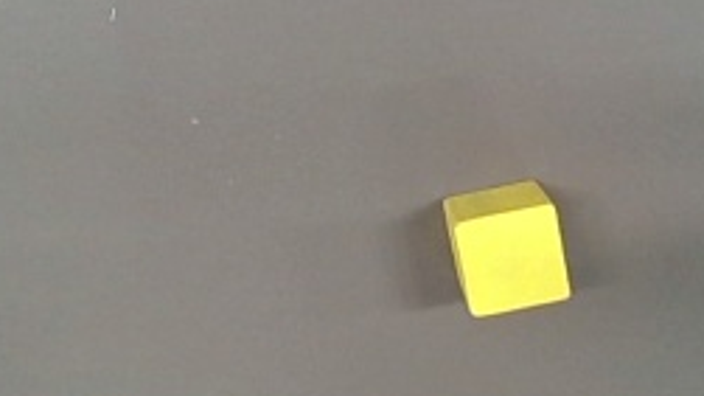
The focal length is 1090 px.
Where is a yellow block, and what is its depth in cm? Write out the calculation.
Position in the image: (503, 228)
Edge pixels: (495, 190), (521, 308)
Span in pixels = sqrt((521 - 495)^2 + (308 - 190)^2) = 121 px
Real span ≈ 5.9 cm
Distance = focal length * real span / span in pixels = 1090 * 5.9 / 121 = 53.1 cm
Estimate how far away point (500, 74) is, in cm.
55.2
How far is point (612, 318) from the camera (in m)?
0.58
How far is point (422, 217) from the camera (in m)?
0.57
